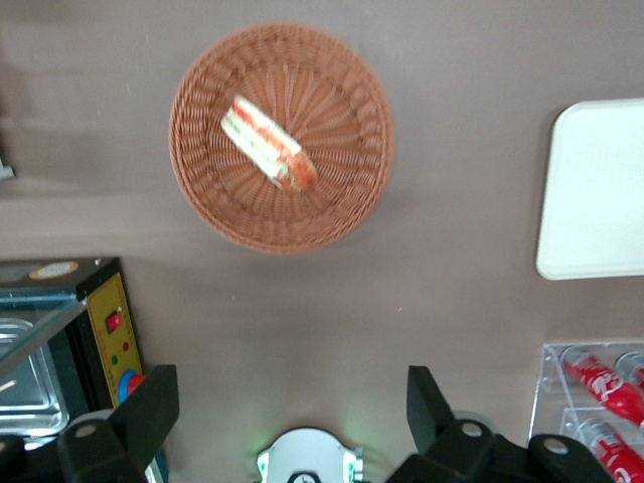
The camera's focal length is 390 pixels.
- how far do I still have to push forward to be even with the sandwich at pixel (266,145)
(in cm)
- The sandwich at pixel (266,145) is 32.5 cm ahead.
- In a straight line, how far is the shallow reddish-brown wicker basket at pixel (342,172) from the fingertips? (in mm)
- About 431 mm from the shallow reddish-brown wicker basket at pixel (342,172).
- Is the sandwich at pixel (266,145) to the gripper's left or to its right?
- For the sandwich at pixel (266,145), it's left.
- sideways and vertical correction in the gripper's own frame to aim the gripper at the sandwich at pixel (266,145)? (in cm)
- The sideways and vertical offset from the gripper's axis to the sandwich at pixel (266,145) is 5.6 cm to the left and 12.1 cm up.
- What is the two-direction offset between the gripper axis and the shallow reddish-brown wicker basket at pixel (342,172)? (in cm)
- The sideways and vertical offset from the gripper's axis to the shallow reddish-brown wicker basket at pixel (342,172) is 4.0 cm to the right and 9.1 cm up.
